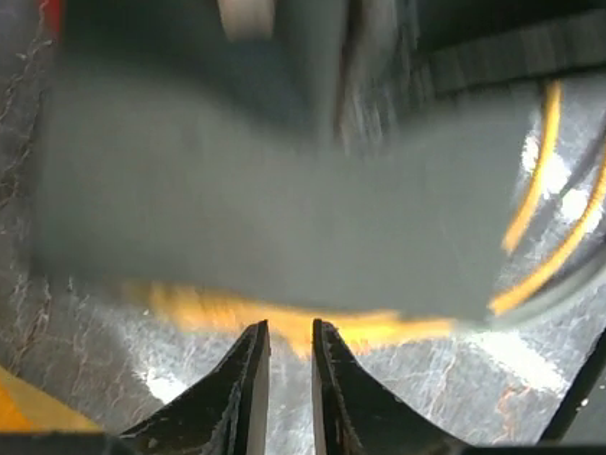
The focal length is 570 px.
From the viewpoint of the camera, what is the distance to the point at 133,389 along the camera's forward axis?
199 millimetres

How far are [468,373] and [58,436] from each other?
259 mm

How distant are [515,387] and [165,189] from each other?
0.665 ft

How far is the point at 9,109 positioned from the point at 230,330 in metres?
0.105

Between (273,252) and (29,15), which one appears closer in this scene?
(29,15)

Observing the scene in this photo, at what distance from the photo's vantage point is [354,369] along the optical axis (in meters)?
0.111

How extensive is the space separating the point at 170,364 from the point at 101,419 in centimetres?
3.1

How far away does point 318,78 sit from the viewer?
18.6 cm

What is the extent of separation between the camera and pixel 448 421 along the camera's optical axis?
26.6 centimetres

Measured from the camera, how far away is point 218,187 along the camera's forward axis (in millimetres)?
194

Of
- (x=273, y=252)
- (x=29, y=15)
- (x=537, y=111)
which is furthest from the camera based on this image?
(x=537, y=111)

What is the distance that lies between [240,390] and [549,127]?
0.222 metres

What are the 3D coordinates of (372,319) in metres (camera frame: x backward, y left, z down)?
(-0.235, -0.029, 0.039)

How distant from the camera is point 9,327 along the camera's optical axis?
17.9 centimetres

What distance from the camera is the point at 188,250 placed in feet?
0.646

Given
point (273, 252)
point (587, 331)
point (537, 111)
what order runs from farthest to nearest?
point (587, 331), point (537, 111), point (273, 252)

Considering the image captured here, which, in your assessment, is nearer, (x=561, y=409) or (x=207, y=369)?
(x=207, y=369)

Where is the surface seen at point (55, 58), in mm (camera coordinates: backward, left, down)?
(-175, 76, -52)

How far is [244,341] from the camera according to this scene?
0.130 m

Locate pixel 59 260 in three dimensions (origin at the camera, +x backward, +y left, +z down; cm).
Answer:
(-18.3, 8.0, 1.1)

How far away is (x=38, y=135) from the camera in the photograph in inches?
6.93

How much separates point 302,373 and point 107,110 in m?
0.124

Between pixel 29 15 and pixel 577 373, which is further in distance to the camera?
pixel 577 373
